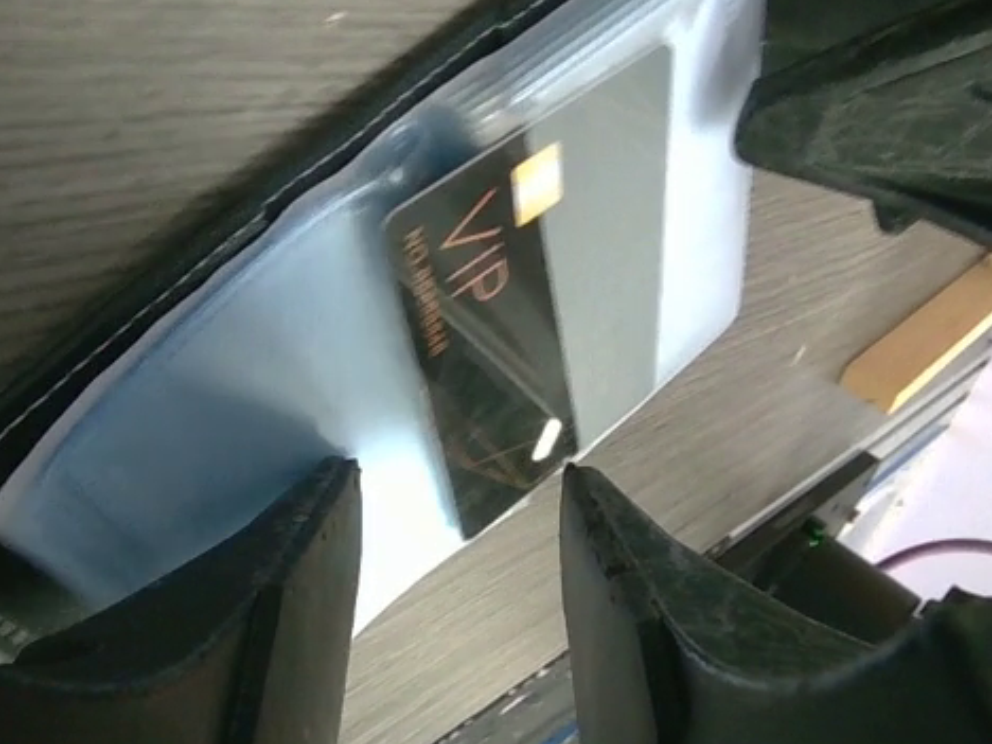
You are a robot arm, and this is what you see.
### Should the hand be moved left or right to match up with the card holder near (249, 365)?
Left

